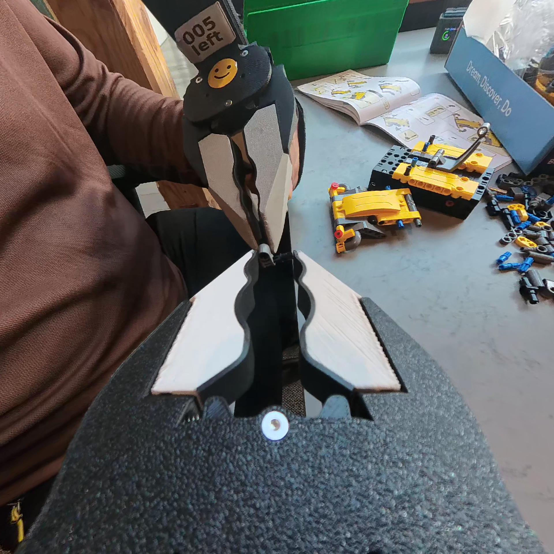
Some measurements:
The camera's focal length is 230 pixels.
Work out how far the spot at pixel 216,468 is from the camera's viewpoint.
45 millimeters.
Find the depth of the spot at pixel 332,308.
91 millimeters.
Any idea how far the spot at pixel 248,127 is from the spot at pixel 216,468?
183 millimeters.
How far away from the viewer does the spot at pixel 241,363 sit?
69 millimeters.
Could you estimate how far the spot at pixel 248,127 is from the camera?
162 millimeters.
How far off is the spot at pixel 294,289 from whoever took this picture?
213 millimeters.
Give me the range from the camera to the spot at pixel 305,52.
437 millimeters.
